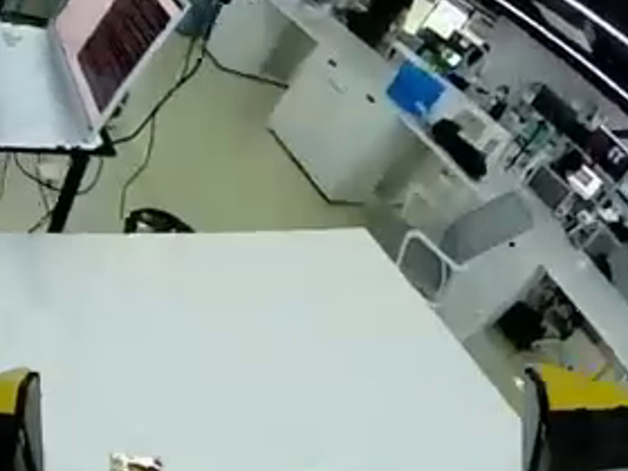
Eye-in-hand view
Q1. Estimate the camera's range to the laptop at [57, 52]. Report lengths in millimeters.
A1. Its depth is about 701 millimeters.

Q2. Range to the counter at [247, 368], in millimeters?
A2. Close to 693 millimeters.

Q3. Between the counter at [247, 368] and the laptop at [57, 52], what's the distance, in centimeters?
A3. 62.7 centimeters

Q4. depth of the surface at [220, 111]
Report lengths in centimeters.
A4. 310.0 centimeters from the camera.

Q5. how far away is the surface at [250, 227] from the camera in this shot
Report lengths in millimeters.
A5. 2353 millimeters from the camera.

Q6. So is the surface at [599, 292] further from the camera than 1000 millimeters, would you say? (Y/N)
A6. Y

